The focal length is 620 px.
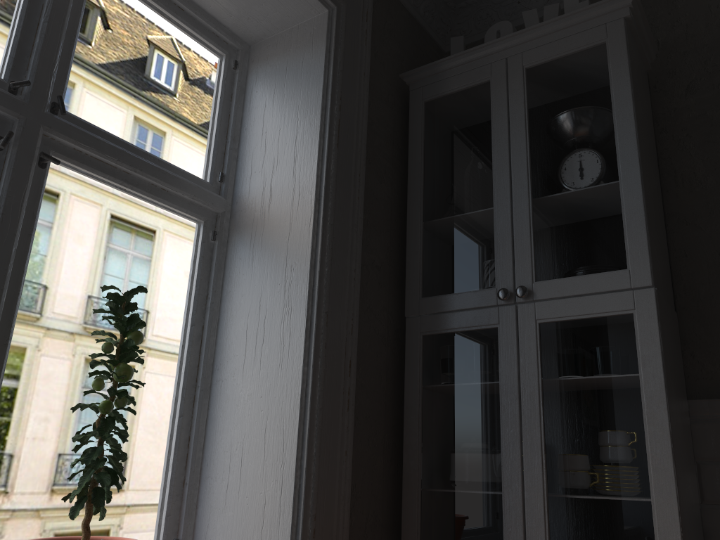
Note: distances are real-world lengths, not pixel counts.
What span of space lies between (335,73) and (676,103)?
1223 mm

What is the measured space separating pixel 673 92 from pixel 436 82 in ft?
2.81

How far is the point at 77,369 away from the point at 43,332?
432mm

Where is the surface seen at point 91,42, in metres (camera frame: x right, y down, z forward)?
(-2.79, -2.15, 5.88)

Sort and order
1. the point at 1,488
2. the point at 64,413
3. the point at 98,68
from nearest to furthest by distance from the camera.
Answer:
the point at 1,488 < the point at 64,413 < the point at 98,68

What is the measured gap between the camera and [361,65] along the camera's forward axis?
2.19m

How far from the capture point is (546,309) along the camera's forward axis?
73.3 inches

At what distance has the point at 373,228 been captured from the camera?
2161mm

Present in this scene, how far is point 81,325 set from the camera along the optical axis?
5389mm

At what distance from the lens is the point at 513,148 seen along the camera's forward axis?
2.08 m

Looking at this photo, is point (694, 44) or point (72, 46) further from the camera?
point (694, 44)

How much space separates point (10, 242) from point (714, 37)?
7.63 feet

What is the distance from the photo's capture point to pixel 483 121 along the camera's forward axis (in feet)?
7.19

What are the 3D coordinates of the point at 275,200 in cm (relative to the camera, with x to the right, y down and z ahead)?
(-36, -22, 200)

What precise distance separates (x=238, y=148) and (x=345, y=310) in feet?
2.39

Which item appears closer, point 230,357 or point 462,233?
point 230,357

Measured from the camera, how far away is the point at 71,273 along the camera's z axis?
5376mm

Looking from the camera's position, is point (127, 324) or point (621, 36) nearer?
point (127, 324)

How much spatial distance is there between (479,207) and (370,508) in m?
1.03

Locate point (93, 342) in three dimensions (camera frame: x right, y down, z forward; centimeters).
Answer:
(-257, 64, 545)

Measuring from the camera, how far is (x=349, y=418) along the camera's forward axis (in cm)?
184

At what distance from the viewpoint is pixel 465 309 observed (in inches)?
79.5

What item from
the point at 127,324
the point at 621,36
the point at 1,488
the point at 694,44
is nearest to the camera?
the point at 127,324
